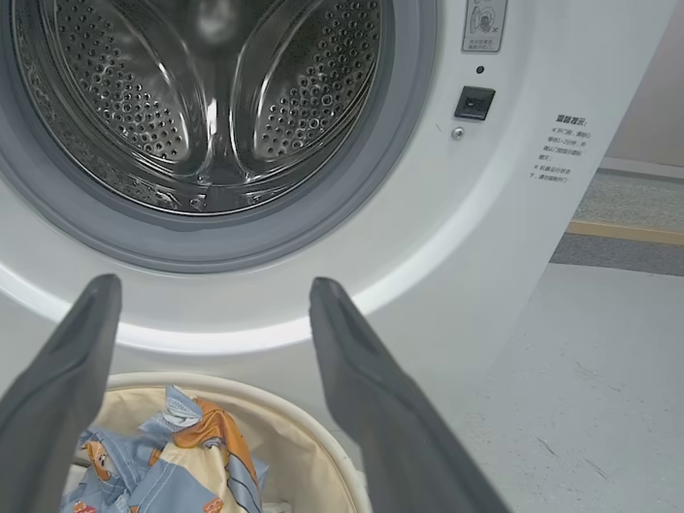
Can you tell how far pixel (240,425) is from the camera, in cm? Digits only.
46.3
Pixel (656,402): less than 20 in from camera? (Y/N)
N
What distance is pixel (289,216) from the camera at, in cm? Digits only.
40.4
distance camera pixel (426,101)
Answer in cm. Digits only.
35.3
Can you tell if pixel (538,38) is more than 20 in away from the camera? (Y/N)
N
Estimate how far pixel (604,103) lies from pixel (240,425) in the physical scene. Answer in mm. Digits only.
395
